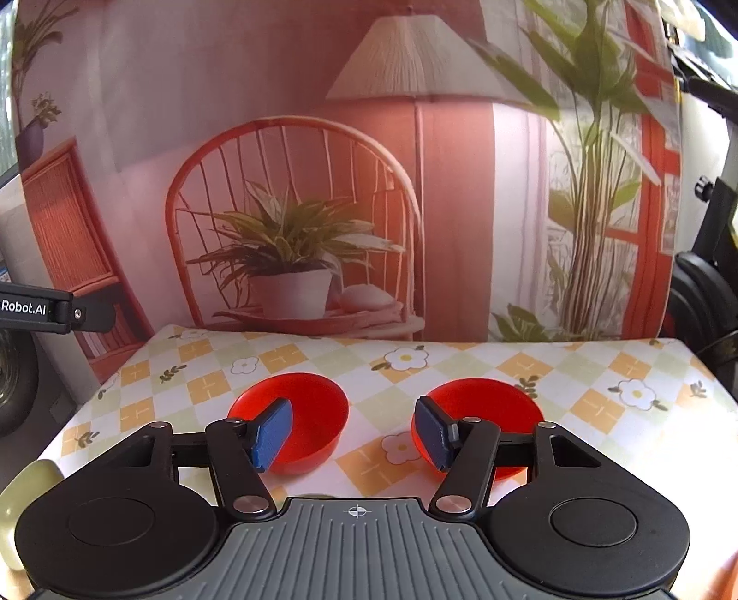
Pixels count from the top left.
Please report the distance between the lens and the tablecloth at (x=576, y=392). Report lengths in inches. -> Estimated at 13.2 inches.
Would you say point (x=425, y=263) is behind point (x=390, y=44), depth-wise, from the camera's view? (Y/N) -> Y
Report the depth value at point (x=420, y=338). Report lengths in inches. -> 23.5 inches, roughly.
Need depth of point (x=321, y=287) from the camera. Report lengths in inches. -> I'd estimate 22.4 inches.
How far from the tablecloth at (x=576, y=392) is point (x=321, y=287)? Report lengths in inches. -> I'd say 16.4 inches.
Please verify whether the lens is less than 13 inches from point (x=197, y=135). (Y/N) -> N
Depth reading at point (x=546, y=278)? Report lengths in inches. -> 20.1 inches, roughly.
